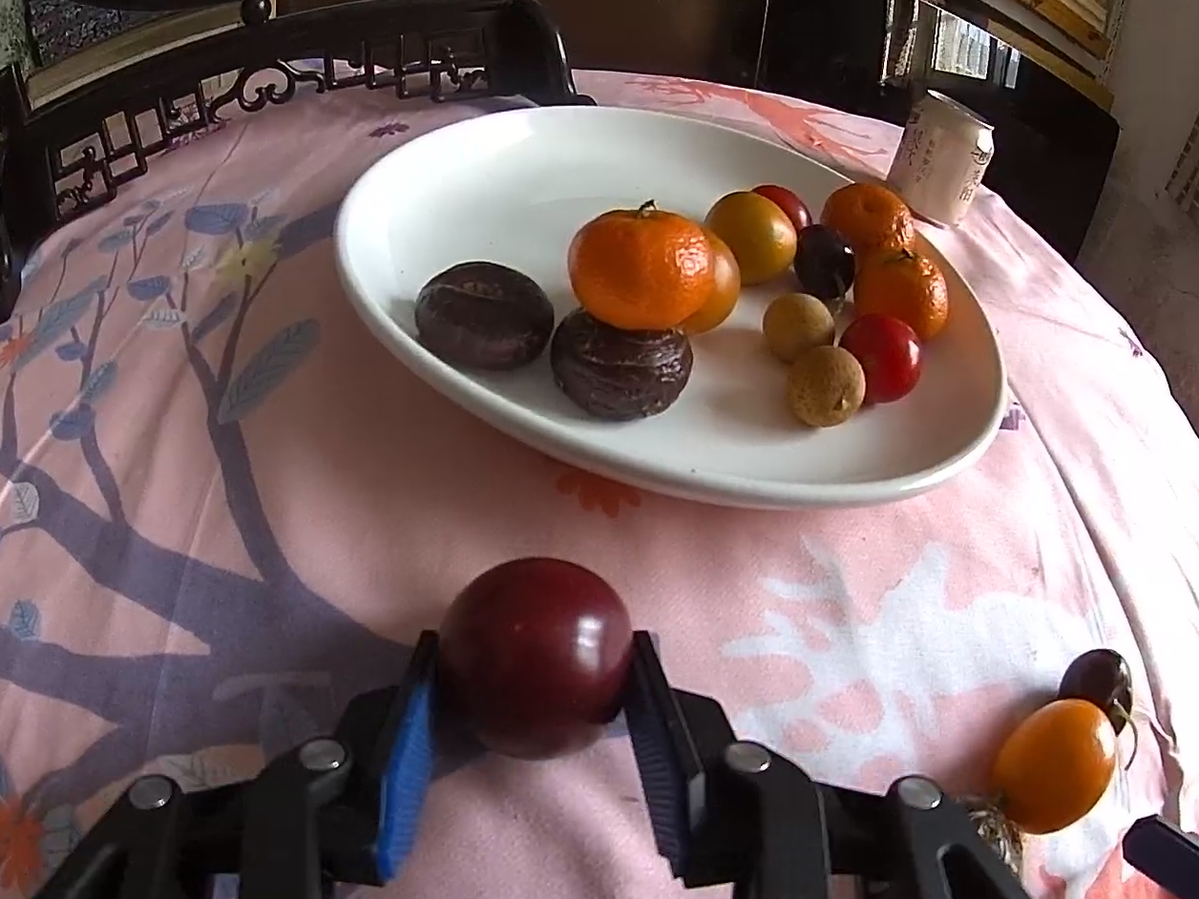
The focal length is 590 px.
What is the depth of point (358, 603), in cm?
13.5
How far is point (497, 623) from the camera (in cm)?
10.1
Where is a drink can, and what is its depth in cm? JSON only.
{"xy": [942, 159], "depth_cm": 27.0}
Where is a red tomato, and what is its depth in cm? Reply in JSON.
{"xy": [884, 344], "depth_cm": 15.9}
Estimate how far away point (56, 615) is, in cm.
12.6
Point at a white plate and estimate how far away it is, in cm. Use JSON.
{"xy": [508, 185], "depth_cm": 24.2}
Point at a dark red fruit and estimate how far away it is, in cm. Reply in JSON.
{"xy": [534, 658], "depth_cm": 9.8}
